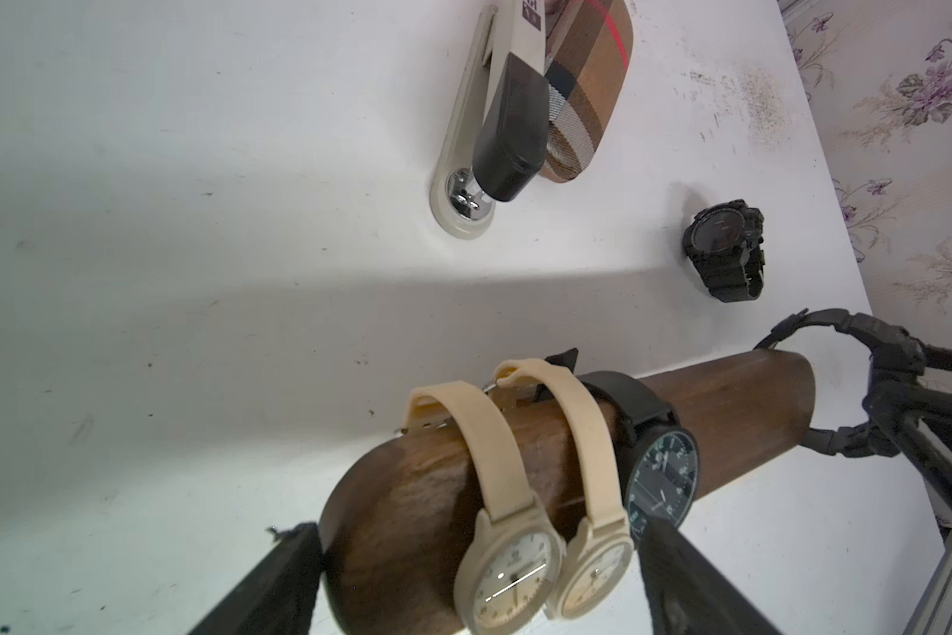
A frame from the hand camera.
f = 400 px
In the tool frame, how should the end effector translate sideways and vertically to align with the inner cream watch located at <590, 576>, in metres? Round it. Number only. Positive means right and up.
(0.03, -0.03)
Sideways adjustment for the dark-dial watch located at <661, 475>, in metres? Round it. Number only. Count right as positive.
0.06
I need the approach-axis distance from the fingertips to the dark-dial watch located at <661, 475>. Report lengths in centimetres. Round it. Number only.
3
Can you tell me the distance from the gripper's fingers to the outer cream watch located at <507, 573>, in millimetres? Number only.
12
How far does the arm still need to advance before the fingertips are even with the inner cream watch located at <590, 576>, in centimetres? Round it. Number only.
1
